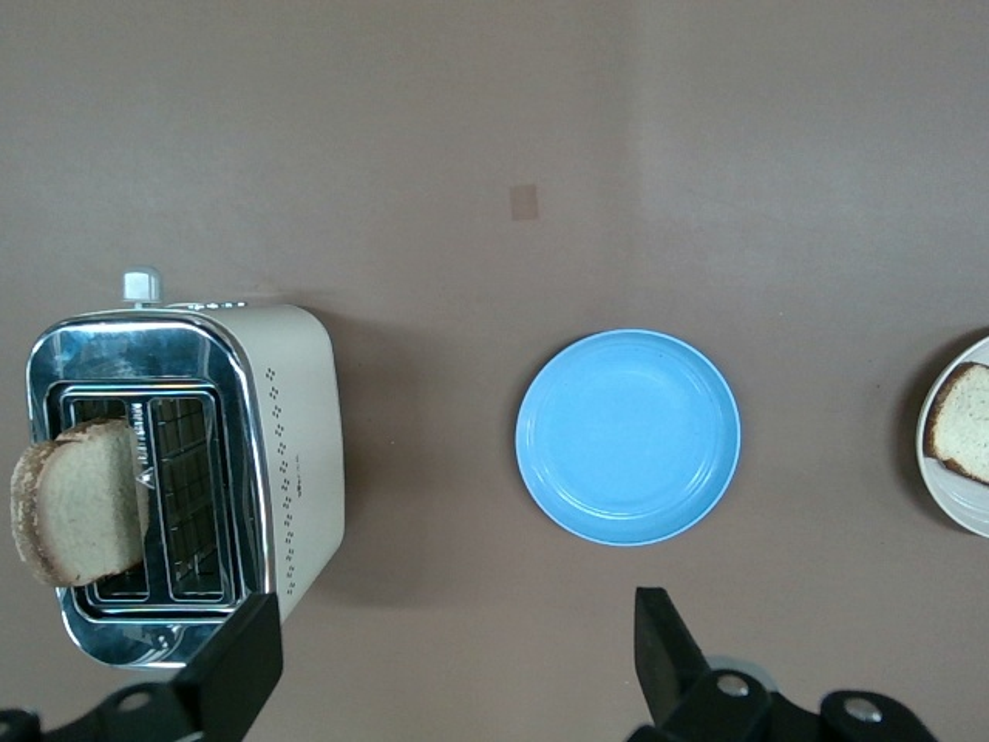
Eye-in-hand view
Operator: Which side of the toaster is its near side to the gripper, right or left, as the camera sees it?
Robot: right
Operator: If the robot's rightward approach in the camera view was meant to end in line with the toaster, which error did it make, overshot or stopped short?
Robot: overshot
